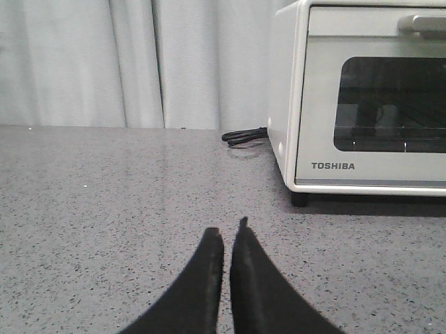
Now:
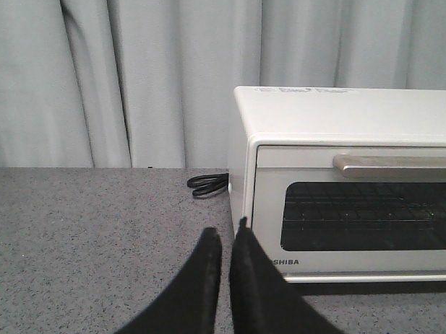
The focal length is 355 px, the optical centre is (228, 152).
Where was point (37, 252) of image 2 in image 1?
[65, 178]
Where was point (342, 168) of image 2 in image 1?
[412, 20]
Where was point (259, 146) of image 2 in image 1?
[311, 6]
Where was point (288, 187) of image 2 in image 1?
[345, 63]
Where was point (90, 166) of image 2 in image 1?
[123, 126]
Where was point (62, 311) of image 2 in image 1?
[88, 218]
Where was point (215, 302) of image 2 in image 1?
on the gripper
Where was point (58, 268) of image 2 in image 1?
[86, 189]
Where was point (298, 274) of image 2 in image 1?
[353, 182]
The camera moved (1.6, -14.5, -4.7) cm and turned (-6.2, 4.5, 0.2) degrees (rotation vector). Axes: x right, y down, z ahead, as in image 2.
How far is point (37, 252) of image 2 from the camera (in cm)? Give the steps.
Same point in image 1: (65, 178)
Lens distortion: small
With the camera's turn undone = (65, 178) rotated by (6.2, -4.5, -0.2) degrees = (30, 140)
Parallax in y = 140 - 252 = -112 px
Pixels from centre = 140 - 152 = -12 px
Depth = (focal length * move down - pixels from centre * move ahead) / parallax = (355 * (-14.5) - (-12) * (-4.7)) / (-112) = (-5147.5 - 56.4) / (-112) = -5203.9 / (-112) = 46.5 cm
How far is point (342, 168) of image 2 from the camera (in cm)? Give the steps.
Same point in image 1: (412, 20)
Lens distortion: small
With the camera's turn undone = (412, 20) rotated by (6.2, -4.5, -0.2) degrees = (385, -20)
Parallax in y = -20 - 168 = -188 px
Pixels from centre = -20 - 152 = -172 px
Depth = (focal length * move down - pixels from centre * move ahead) / parallax = (355 * (-14.5) - (-172) * (-4.7)) / (-188) = (-5147.5 - 808.4) / (-188) = -5955.9 / (-188) = 31.7 cm
